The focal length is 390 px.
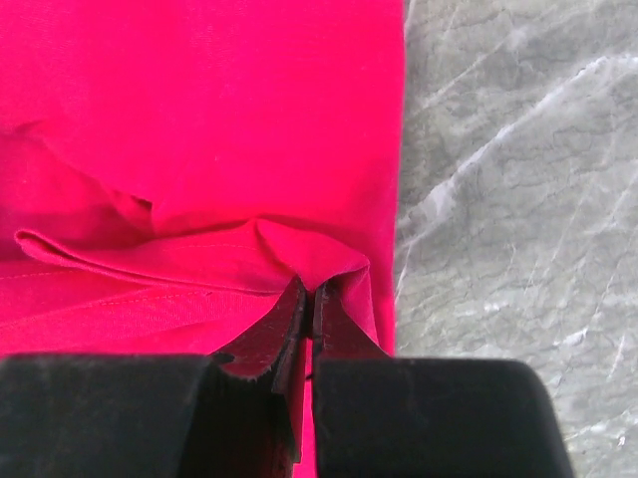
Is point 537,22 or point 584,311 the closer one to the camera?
point 537,22

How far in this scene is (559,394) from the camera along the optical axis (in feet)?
0.68

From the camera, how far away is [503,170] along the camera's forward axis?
16.2 centimetres

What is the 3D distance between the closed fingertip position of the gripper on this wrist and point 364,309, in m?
0.02

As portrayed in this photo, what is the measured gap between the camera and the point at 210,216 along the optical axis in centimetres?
15.0

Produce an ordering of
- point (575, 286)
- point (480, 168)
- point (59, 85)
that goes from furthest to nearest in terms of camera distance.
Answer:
point (575, 286)
point (480, 168)
point (59, 85)

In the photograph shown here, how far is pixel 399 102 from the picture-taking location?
140 mm

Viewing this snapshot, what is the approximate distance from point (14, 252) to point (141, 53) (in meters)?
0.10

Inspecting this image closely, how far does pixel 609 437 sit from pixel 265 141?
0.25m

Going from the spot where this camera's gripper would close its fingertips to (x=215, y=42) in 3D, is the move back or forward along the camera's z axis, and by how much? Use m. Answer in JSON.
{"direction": "back", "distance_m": 0.020}

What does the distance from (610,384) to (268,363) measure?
0.711ft

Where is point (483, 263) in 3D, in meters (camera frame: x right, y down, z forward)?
(0.071, 0.012, 0.176)

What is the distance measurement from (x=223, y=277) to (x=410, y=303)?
0.284 ft

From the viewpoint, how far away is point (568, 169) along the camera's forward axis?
0.16 metres

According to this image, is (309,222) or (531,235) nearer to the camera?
(309,222)

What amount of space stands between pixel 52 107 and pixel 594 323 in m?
0.25

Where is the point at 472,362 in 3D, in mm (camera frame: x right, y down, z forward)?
(12, 11, 33)

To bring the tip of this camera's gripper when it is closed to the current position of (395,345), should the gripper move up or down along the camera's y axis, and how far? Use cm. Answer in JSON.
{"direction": "down", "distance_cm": 3.4}

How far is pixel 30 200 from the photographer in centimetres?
15.0

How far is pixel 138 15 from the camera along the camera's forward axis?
12.5 cm

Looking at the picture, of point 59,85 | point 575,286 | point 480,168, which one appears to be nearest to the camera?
point 59,85

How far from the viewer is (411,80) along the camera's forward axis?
0.485 feet

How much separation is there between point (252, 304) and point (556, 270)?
0.14m

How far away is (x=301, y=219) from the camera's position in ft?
0.49

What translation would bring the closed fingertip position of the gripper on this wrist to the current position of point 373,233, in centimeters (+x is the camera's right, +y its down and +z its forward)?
(2.4, -2.0, 0.5)

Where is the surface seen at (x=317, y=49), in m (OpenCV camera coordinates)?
(-0.003, -0.064, 0.132)

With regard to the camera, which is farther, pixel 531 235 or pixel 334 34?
pixel 531 235
